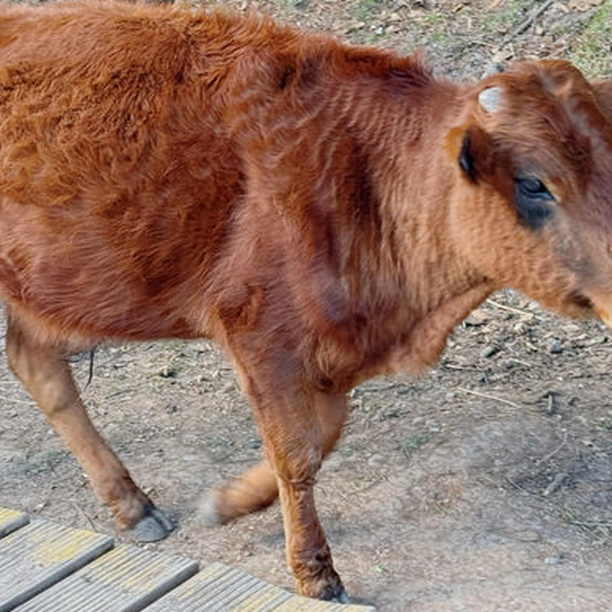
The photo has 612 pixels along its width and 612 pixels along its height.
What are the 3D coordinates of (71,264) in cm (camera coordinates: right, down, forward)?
(-77, -14, 450)

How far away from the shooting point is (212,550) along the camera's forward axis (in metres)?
4.89

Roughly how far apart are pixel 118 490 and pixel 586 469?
178 cm

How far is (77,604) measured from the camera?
3308mm

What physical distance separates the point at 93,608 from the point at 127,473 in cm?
188

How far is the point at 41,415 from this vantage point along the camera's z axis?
600cm

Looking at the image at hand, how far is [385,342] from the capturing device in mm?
4384

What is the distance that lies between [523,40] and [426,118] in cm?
387

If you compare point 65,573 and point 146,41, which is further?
point 146,41

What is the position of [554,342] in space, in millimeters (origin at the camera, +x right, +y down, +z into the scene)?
(1141, 168, 6348)

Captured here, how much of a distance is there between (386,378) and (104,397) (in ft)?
4.17

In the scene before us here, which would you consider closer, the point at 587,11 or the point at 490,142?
the point at 490,142

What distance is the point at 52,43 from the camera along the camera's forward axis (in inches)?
181

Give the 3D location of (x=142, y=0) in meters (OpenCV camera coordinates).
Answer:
(-0.61, -1.14, 5.08)

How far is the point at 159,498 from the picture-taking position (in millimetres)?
5296

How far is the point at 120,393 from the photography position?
6179 millimetres

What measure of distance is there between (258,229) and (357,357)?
514 millimetres

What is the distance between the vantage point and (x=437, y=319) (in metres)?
4.39

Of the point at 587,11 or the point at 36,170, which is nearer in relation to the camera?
the point at 36,170

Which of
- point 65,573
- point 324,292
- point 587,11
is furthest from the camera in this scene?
point 587,11

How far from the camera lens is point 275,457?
173 inches

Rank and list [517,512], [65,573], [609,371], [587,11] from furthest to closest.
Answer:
[587,11], [609,371], [517,512], [65,573]

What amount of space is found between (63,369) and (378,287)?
1461 mm
